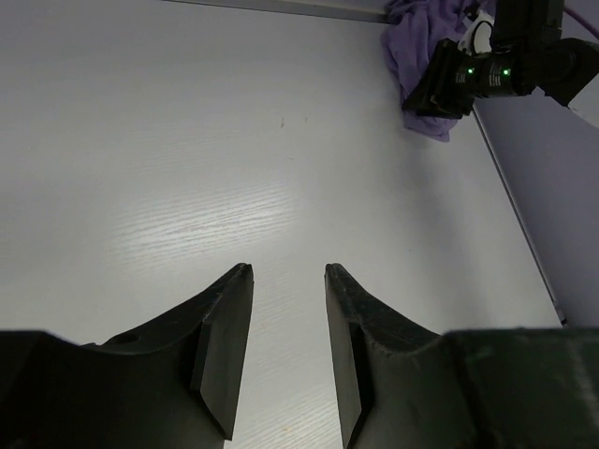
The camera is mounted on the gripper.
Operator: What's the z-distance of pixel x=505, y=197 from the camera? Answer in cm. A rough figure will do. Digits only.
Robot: 72
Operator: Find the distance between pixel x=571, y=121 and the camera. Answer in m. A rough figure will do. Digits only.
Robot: 0.65
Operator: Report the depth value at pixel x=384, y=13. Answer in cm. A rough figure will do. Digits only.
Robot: 69
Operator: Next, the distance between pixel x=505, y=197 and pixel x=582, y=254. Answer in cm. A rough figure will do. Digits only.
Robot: 17
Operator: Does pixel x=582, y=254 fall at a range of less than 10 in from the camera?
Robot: No
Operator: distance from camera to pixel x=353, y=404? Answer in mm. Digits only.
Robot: 76
